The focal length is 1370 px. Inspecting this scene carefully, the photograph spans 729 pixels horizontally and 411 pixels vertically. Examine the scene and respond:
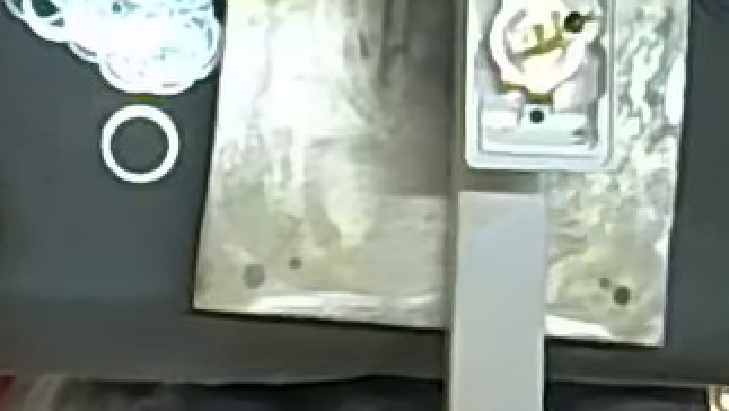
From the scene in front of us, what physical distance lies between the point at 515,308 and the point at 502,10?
9.5 cm

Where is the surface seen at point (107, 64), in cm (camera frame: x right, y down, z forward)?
(-8.3, -4.5, 43.8)

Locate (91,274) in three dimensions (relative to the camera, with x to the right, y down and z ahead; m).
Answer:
(-0.088, 0.022, 0.443)

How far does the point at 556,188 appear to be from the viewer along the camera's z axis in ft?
1.435

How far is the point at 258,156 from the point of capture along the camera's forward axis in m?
0.426

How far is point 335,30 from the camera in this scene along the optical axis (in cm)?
42.7

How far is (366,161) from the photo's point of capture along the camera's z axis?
1.412 feet

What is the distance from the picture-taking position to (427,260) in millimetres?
432

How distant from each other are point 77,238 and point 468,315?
0.128 metres

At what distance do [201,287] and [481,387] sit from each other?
91mm

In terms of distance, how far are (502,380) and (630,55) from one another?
4.42 inches

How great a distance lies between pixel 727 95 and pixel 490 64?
121 millimetres

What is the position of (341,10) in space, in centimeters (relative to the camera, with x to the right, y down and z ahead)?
(-0.7, -6.1, 42.7)

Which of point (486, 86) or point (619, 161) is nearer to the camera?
point (486, 86)

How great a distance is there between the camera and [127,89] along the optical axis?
0.439 m

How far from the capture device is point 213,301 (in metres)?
0.424

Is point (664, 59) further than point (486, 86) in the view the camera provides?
Yes

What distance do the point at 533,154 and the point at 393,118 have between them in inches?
2.48

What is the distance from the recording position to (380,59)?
0.431 m

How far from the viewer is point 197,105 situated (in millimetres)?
442
